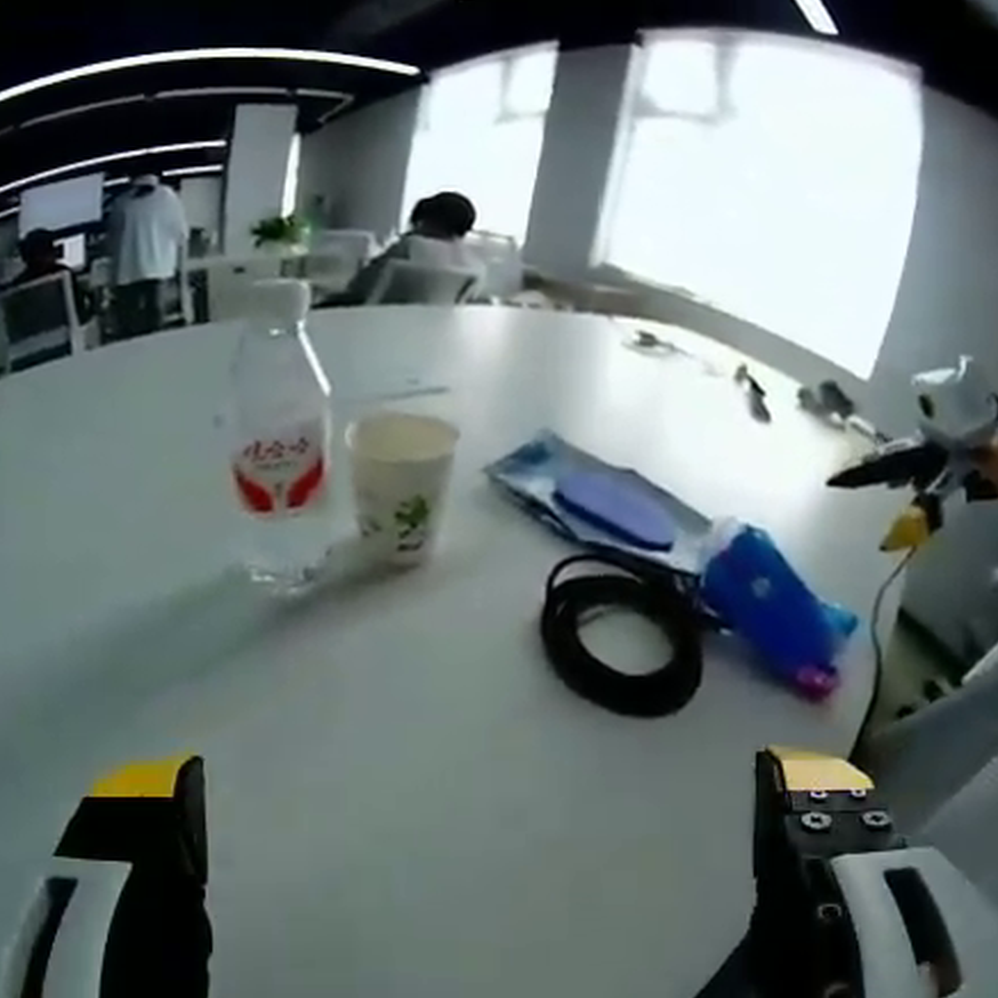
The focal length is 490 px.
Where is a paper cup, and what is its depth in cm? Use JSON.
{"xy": [400, 494], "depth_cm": 27.7}
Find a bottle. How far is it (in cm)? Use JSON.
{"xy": [277, 380], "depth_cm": 20.3}
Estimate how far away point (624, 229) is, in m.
2.260
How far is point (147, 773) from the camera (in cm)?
8.2
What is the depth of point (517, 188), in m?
2.711
